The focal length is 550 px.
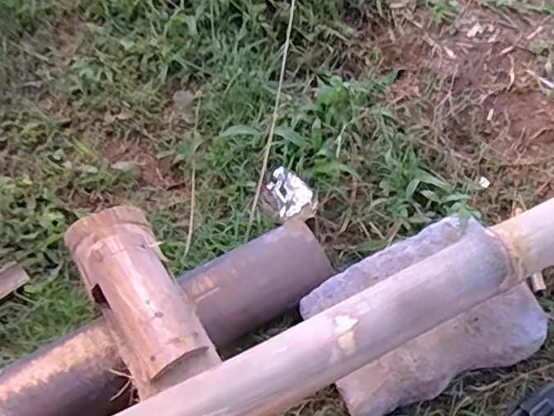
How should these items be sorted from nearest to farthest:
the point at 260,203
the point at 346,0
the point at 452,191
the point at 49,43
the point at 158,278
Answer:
the point at 158,278 < the point at 452,191 < the point at 260,203 < the point at 346,0 < the point at 49,43

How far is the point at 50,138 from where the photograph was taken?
927 mm

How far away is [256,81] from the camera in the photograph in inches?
36.17

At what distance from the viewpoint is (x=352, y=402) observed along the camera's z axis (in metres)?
0.602

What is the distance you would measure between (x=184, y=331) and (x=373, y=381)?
0.221 meters

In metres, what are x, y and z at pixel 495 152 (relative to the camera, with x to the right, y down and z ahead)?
(0.308, -0.077, 0.752)

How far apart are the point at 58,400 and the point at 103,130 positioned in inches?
18.72

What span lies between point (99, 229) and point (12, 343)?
0.822 feet

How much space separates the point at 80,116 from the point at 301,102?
358 millimetres

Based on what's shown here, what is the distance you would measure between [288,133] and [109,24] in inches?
16.67

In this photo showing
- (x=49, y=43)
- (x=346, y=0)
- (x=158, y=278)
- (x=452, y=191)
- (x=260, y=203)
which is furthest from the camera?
(x=49, y=43)

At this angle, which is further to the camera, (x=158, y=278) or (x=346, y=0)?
(x=346, y=0)

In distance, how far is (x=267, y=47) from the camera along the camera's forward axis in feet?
3.122

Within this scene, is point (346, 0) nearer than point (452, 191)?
No

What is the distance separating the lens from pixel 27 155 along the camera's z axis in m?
0.917

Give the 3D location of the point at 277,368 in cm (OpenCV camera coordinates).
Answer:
(0.1, 14.2, 47.4)

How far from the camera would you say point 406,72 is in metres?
0.874

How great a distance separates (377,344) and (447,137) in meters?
0.401

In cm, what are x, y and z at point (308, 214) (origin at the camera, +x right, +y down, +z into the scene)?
(4.9, 1.1, 80.3)

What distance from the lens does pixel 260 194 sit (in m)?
0.820

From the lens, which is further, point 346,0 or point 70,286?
point 346,0

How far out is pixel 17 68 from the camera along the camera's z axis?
1009 millimetres

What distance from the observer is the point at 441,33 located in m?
0.855
